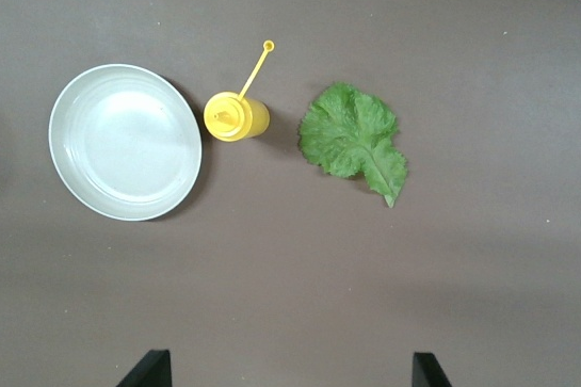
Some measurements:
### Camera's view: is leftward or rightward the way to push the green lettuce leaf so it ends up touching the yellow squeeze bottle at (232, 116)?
leftward

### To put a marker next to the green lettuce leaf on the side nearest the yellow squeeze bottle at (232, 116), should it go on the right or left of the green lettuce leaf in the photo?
left

